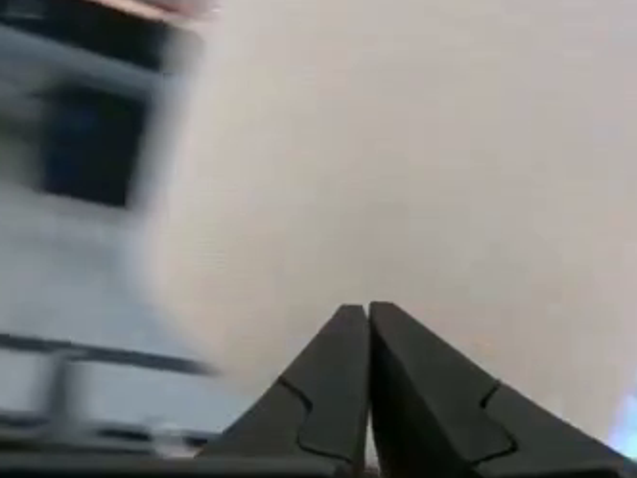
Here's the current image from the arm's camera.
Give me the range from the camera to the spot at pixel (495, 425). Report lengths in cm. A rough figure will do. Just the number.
6
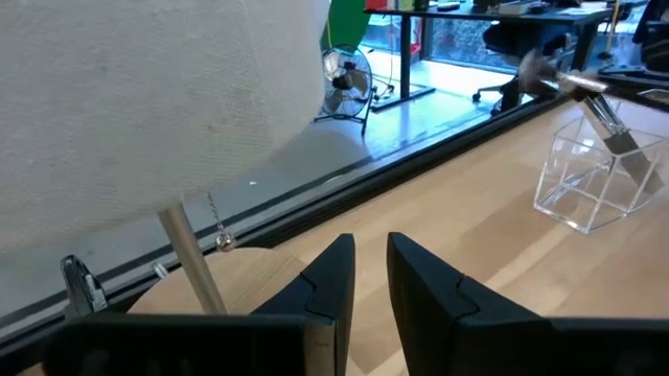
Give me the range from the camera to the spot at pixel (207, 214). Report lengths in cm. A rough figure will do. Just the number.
176
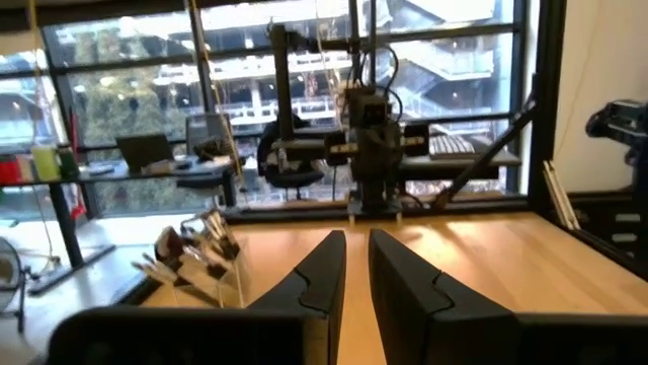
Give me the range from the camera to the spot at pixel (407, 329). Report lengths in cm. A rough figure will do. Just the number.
6
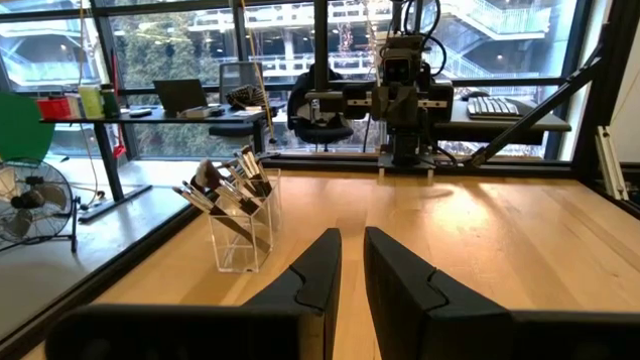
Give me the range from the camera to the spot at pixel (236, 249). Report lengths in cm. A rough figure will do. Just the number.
45
